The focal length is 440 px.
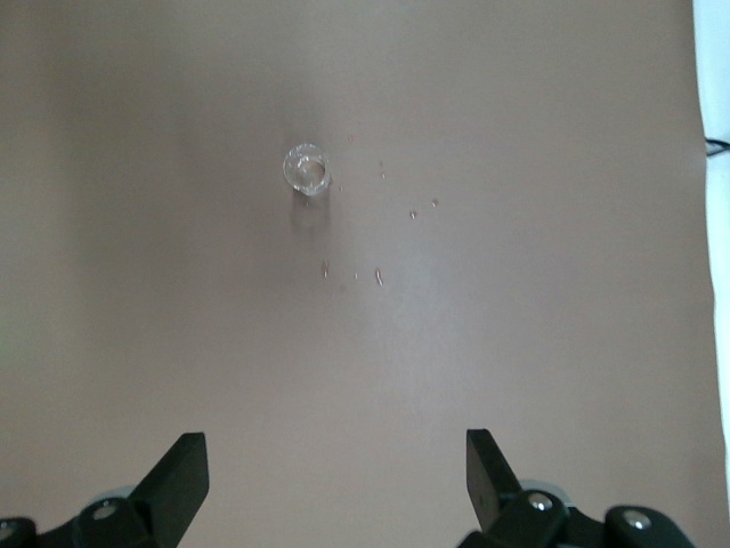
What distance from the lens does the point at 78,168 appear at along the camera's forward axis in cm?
54.5

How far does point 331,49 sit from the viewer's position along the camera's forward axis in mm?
541

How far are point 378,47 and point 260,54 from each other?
0.145 metres

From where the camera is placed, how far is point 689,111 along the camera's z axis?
1.797 ft

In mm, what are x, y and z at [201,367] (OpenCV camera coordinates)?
(-211, 116, 557)

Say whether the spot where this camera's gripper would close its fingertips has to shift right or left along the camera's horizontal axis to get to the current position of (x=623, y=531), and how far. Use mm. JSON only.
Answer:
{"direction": "right", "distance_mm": 65}

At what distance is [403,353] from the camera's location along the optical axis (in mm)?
559

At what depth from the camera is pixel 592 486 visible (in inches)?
22.36

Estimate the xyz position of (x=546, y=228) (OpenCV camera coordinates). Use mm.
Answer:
(225, -59, 553)

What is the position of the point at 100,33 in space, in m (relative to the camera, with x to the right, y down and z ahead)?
(-0.328, -0.298, 0.538)

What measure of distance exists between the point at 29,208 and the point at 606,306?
738mm

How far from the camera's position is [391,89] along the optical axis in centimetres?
54.4

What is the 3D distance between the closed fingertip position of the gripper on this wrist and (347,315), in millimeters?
393

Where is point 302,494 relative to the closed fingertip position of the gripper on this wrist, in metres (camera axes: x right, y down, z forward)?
(-0.073, 0.223, 0.402)

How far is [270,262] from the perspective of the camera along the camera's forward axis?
55.2 cm

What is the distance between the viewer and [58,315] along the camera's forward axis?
553 millimetres

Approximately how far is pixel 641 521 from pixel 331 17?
23.16 inches

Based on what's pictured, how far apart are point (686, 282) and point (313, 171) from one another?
1.619ft

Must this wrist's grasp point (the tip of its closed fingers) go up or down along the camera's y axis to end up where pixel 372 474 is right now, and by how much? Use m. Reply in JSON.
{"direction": "down", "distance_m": 0.196}

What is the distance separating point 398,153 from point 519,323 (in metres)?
0.262

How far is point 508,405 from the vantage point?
563 millimetres

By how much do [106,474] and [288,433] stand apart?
0.788 ft
